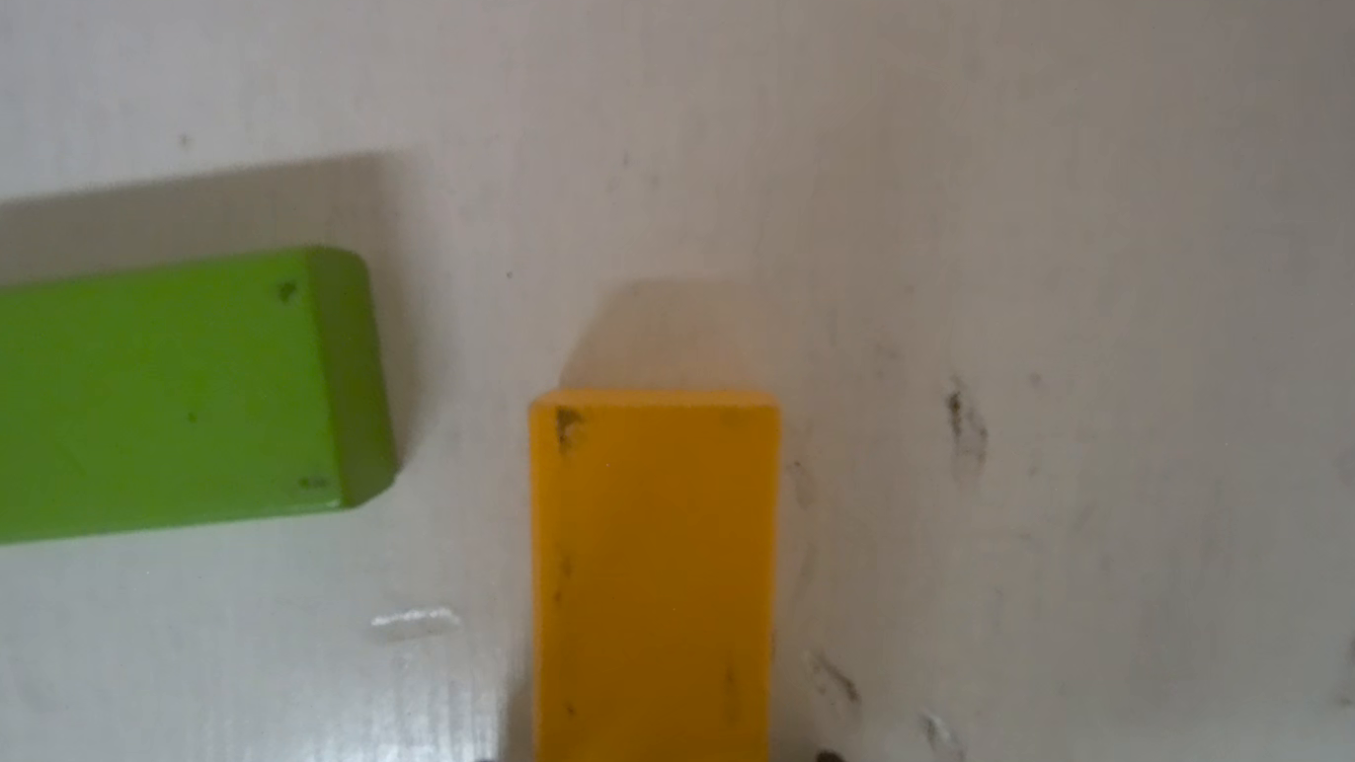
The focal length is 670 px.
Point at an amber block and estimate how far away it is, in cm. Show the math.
Pixel: (653, 611)
Edges: (533, 708), (767, 708)
Size in pixels = 767 - 533 = 234 px
Actual size ≈ 2.6 cm
Depth = focal length * actual size / size in pixels = 670 * 2.6 / 234 = 7.4 cm
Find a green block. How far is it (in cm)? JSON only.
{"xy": [119, 397], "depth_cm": 7.5}
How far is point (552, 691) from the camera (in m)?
0.075
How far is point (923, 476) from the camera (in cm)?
9.2
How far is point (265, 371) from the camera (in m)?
0.074
